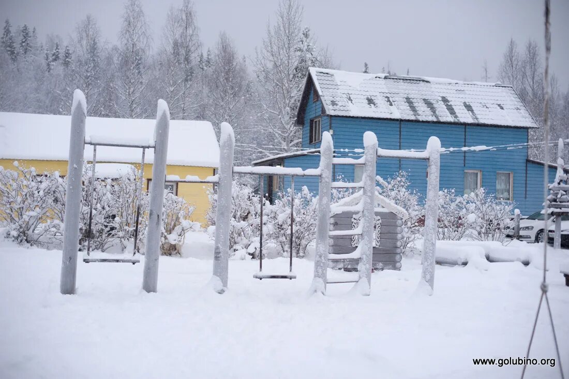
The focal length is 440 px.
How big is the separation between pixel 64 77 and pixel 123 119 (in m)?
24.5

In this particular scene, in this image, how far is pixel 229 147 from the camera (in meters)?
5.66

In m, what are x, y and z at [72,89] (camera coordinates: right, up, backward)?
(-15.24, 7.16, -31.77)

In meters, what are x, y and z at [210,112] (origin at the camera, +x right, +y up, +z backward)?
(-5.58, 5.78, -33.22)

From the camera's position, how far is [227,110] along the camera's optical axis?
99.2ft

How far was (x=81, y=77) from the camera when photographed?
30938 millimetres

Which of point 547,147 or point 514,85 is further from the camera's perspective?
point 514,85

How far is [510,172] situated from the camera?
2169 cm

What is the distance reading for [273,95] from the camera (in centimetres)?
2750

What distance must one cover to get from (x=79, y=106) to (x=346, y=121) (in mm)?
16094

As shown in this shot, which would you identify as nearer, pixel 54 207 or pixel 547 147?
pixel 547 147

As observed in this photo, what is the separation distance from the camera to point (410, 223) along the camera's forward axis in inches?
421

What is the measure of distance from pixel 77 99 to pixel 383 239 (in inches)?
235

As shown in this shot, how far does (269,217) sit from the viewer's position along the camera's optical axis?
9.97 m

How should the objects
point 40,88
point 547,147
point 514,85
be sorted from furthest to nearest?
point 40,88 > point 514,85 > point 547,147

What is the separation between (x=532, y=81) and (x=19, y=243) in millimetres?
33946

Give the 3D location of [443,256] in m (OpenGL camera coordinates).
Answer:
(3.32, -1.39, -9.22)

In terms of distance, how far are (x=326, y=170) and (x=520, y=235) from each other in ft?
36.9

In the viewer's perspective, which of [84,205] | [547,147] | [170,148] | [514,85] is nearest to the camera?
[547,147]

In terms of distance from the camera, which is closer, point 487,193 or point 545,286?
point 545,286

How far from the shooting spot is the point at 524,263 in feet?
29.1

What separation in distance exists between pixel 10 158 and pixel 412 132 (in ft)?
55.2

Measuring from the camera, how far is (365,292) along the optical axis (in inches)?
235
